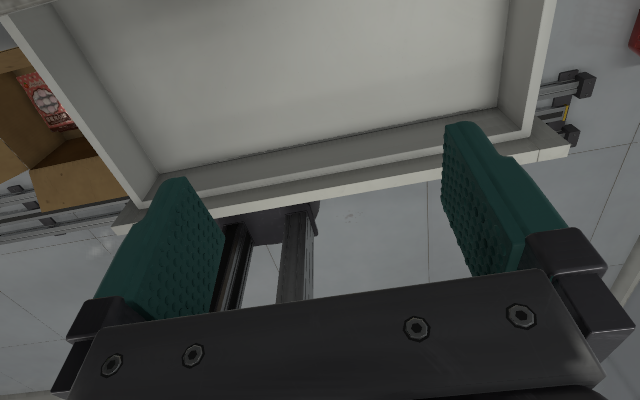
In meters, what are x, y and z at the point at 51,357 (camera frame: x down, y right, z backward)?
(1.136, -1.936, -2.379)

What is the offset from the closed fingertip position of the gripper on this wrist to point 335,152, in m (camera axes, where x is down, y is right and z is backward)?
(-0.061, 0.022, -0.326)

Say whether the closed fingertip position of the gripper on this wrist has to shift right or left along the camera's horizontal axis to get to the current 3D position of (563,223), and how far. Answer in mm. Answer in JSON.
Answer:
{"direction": "right", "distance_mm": 56}

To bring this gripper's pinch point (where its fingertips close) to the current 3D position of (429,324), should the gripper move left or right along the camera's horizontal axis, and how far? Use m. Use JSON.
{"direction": "right", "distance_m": 0.020}

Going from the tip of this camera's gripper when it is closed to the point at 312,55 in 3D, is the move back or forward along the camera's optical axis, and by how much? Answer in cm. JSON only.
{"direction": "forward", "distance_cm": 28.1}

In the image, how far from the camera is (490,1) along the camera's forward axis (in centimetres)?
37.7

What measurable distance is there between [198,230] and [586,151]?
1.675 meters

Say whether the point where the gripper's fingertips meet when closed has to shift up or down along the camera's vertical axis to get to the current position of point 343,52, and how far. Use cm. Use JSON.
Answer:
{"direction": "up", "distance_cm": 17.9}

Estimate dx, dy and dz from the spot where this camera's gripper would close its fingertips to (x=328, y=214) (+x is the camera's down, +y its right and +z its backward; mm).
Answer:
(72, 40, -1413)

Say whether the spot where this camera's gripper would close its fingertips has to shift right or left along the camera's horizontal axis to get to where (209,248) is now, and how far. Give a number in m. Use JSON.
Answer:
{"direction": "left", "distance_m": 0.044}

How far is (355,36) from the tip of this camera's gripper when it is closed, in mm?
333

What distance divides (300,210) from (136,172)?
2.465 ft

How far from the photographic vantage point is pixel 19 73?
44.35 inches

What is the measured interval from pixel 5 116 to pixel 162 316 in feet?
4.631

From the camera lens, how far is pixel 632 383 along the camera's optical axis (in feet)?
6.214

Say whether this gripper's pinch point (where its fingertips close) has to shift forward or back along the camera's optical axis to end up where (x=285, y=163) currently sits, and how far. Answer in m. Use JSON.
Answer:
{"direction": "forward", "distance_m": 0.333}

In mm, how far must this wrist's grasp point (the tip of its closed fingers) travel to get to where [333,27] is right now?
330

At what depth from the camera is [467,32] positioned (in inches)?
15.63

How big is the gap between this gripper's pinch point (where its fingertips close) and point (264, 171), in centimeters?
33.9

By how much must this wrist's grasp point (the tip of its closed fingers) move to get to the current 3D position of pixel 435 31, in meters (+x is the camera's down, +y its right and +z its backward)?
(-0.198, 0.139, -0.265)
